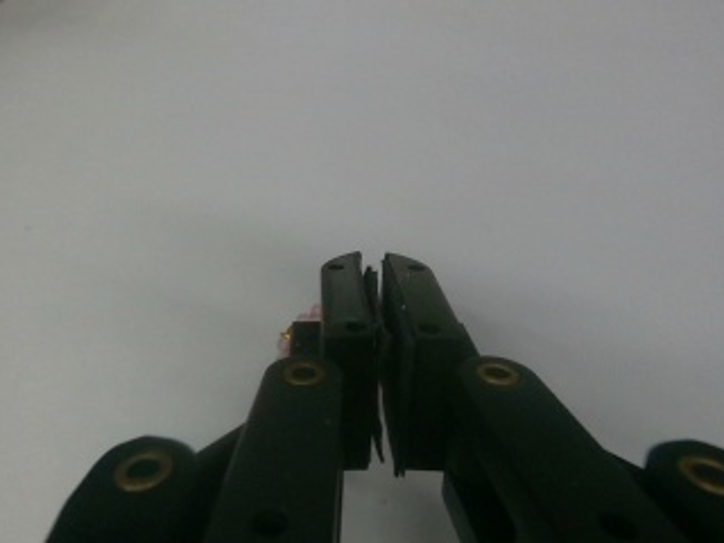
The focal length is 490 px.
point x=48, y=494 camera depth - 11.4 centimetres
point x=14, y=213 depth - 15.4 centimetres
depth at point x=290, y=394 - 6.7 centimetres
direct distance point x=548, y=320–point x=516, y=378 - 7.9 centimetres
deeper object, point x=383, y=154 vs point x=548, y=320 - point x=383, y=154
